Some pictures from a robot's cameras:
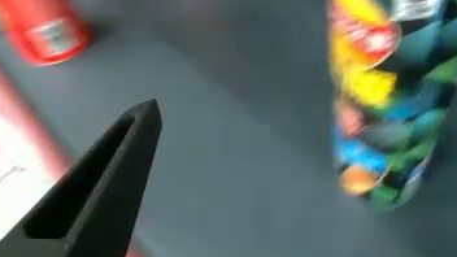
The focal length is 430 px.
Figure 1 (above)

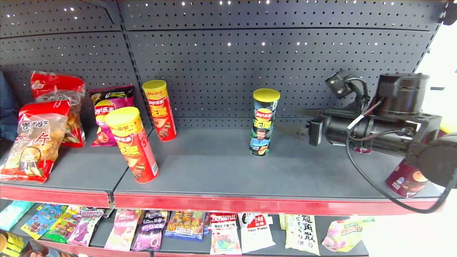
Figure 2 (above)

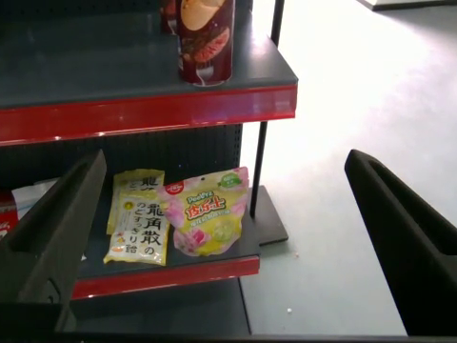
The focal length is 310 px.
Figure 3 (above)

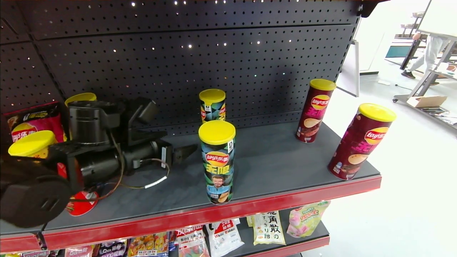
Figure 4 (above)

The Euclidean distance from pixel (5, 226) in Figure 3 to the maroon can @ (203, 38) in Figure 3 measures sixty-two centimetres.
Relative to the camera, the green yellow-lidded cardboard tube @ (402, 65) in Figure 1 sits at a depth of nineteen centimetres.
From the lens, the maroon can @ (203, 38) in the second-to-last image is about thirty-three centimetres away.
